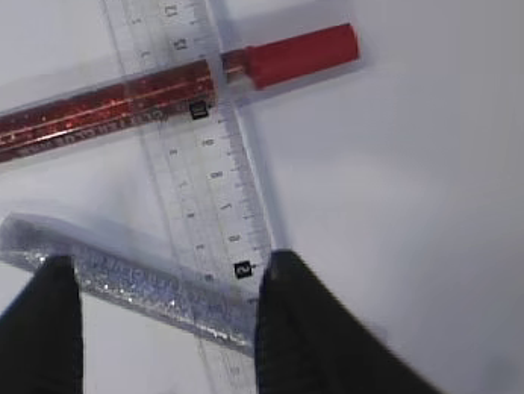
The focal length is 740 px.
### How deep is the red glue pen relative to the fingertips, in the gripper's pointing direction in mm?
The red glue pen is 107 mm ahead.

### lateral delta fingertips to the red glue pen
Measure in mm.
Maybe 3 mm to the left.

